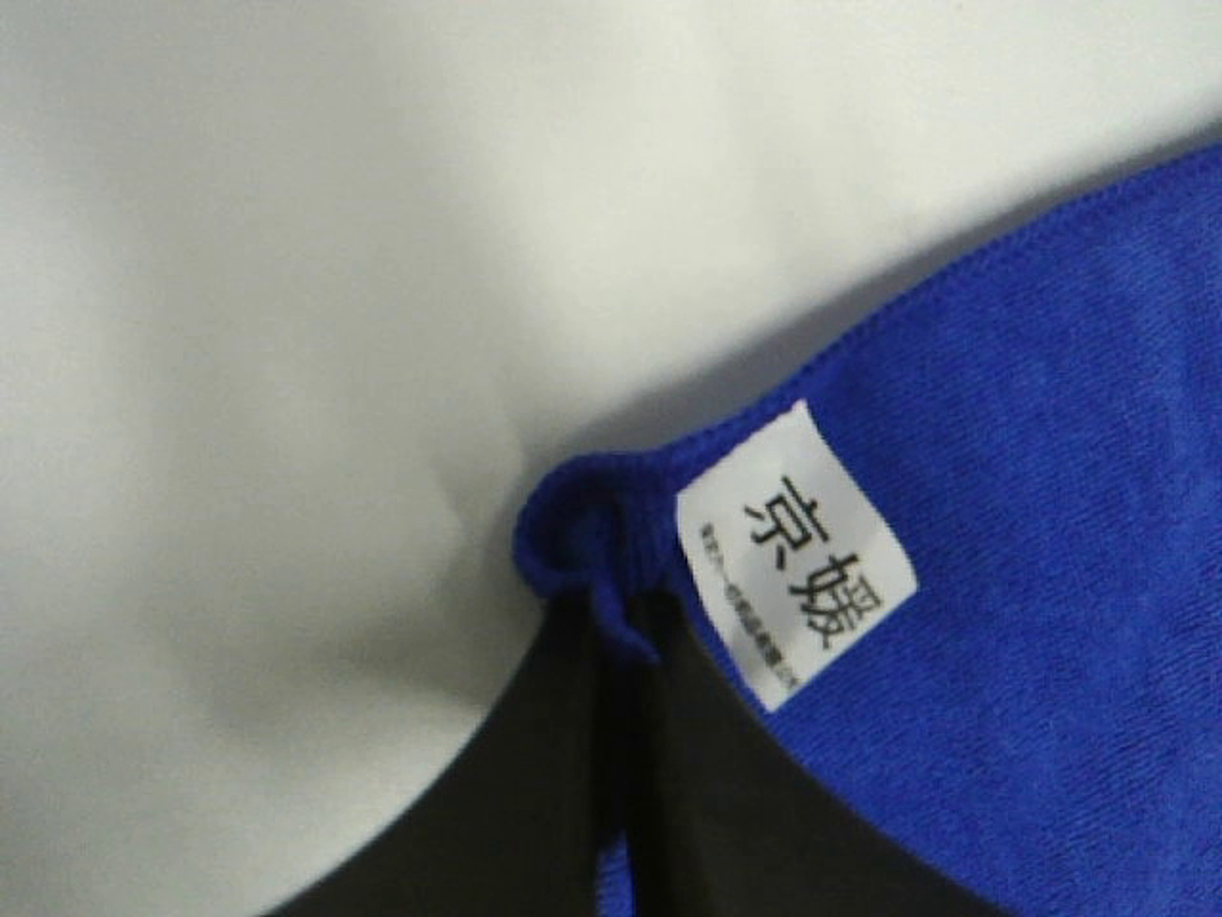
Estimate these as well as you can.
To find the white tag located at (795, 562) in a copy of this photo rotated 180 degrees, should you look on the right or left?
Answer:
Left
To spot the white tag located at (795, 562) near the beginning of an edge-to-edge sweep of the photo, should the sweep begin at the right or left edge?
Answer:
Right
